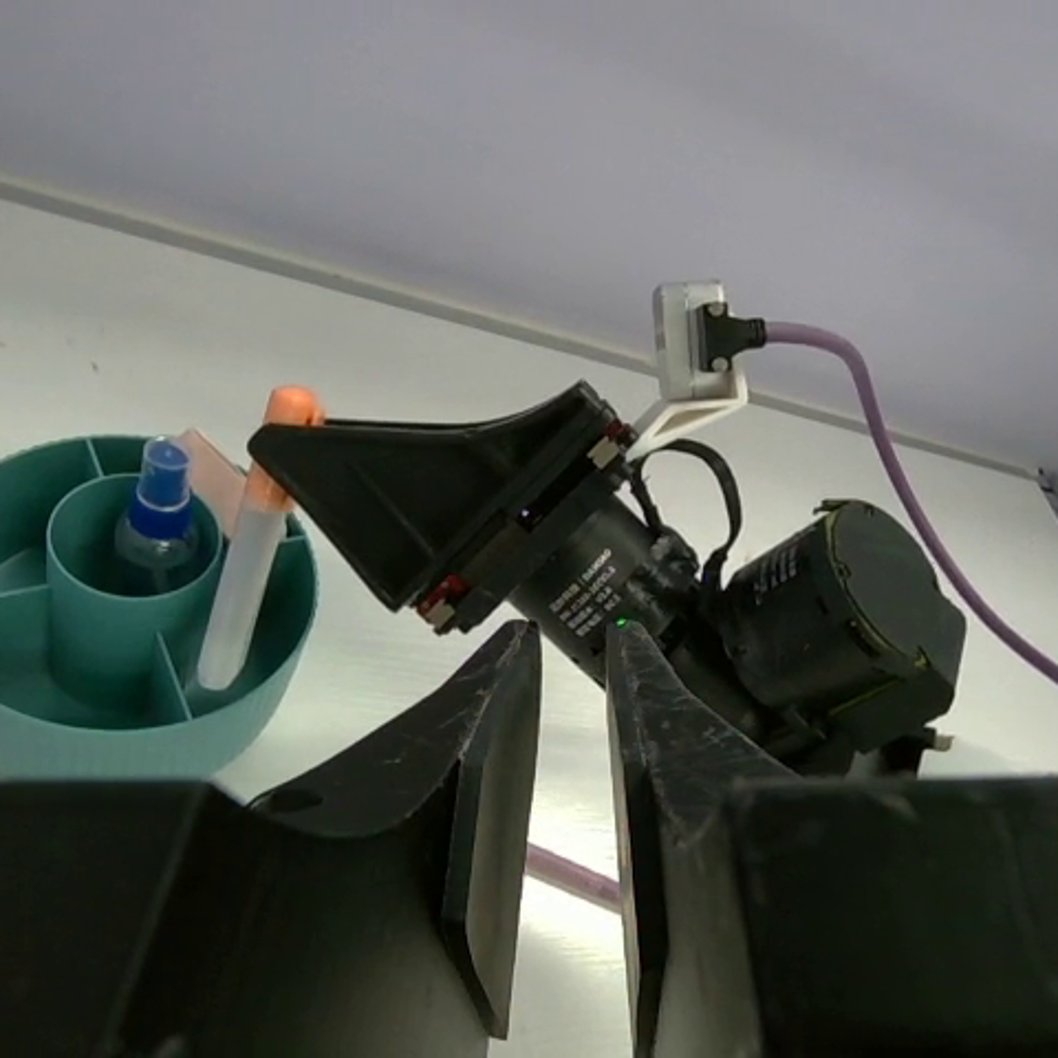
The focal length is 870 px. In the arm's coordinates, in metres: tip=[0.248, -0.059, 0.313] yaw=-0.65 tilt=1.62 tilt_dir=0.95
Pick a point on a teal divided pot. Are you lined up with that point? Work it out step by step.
Teal divided pot: pixel (60, 677)
Spot straight below the gripper: (288, 1025)
Error right in the image ≈ -0.128 m
Error up in the image ≈ 0.110 m
Image right, in the arm's axes = (cos(yaw), sin(yaw)) = (cos(-0.65), sin(-0.65)) = (0.796, -0.605)
Image up, in the arm's axes = (-sin(yaw), cos(yaw)) = (0.605, 0.796)
Move = error right · image right + error up · image up = -0.128 · (0.796, -0.605) + 0.110 · (0.605, 0.796) = (-0.035, 0.165) m
New position = tip + move = (0.248, -0.059) + (-0.035, 0.165) = (0.213, 0.106) m
Length of the move = √((-0.035)² + 0.165²) = 0.169 m
Lined up (within 0.02 m)? 0.169 ≥ 0.02, so no
